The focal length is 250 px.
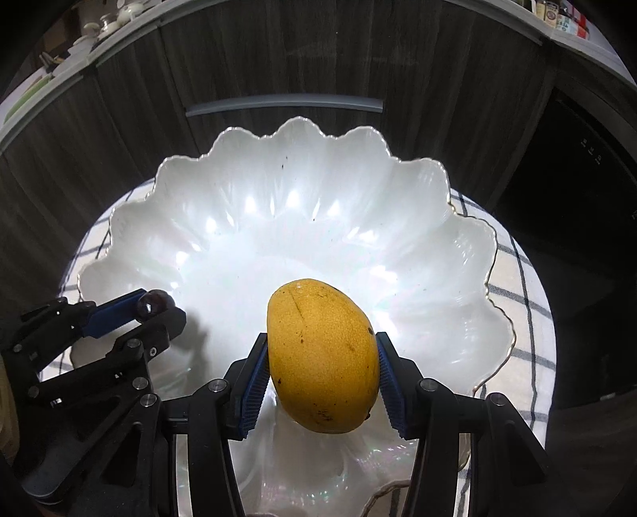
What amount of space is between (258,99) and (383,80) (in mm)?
323

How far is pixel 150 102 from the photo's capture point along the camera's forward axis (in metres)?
0.493

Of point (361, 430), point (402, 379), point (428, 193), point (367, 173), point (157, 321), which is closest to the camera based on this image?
point (402, 379)

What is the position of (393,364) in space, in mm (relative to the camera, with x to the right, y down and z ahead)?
(28, 36, 88)

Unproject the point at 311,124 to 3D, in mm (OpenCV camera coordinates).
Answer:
(-10, -128, 184)

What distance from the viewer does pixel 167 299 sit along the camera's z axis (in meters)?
0.137

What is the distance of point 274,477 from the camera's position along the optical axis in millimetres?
117

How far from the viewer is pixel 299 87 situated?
48.0 centimetres

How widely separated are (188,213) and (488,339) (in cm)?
24.0

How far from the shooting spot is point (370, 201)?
0.629 ft

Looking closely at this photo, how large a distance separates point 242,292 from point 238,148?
128 mm

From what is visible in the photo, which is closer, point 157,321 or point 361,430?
point 157,321

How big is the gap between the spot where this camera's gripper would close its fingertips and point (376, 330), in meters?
0.048

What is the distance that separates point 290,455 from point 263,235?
172 millimetres

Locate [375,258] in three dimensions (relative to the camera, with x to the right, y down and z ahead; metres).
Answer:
(0.041, -0.011, 0.187)

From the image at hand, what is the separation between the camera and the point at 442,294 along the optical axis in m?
0.145

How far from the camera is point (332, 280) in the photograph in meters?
0.185

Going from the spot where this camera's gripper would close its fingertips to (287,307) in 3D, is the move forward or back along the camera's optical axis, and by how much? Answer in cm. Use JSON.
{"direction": "back", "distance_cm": 2.2}

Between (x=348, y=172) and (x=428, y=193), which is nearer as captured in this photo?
(x=428, y=193)

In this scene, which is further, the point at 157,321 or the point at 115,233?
the point at 115,233

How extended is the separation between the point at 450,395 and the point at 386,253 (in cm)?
13.0

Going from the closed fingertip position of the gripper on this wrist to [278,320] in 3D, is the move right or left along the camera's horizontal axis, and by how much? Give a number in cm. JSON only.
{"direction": "left", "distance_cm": 2.0}

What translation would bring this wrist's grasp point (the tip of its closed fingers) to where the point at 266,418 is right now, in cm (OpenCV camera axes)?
(-3.7, 5.6, 0.5)

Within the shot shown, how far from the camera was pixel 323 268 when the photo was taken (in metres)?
0.190

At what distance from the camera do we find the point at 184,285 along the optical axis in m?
0.182

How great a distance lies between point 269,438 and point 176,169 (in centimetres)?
22.2

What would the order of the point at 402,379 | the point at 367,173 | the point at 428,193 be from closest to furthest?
the point at 402,379 < the point at 428,193 < the point at 367,173
